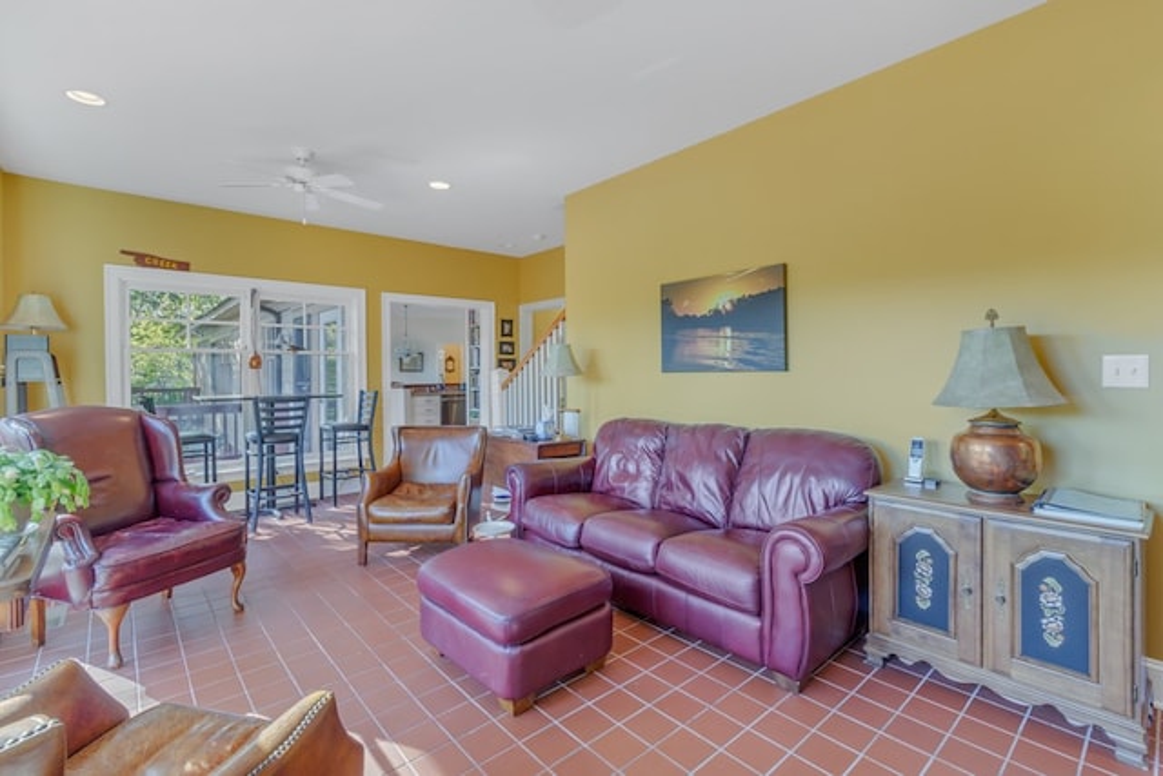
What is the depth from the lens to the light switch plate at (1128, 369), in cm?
217.4
